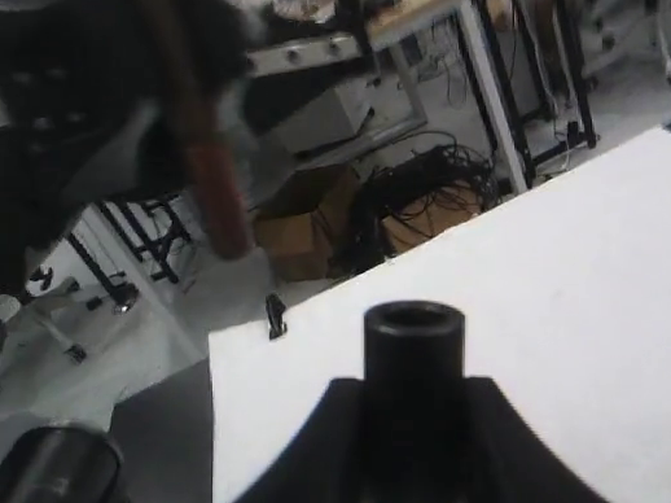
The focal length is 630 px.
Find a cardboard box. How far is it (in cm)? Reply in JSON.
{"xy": [299, 226], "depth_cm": 199.5}
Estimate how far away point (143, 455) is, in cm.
64.6
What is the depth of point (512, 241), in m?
0.722
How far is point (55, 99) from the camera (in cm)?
17.1
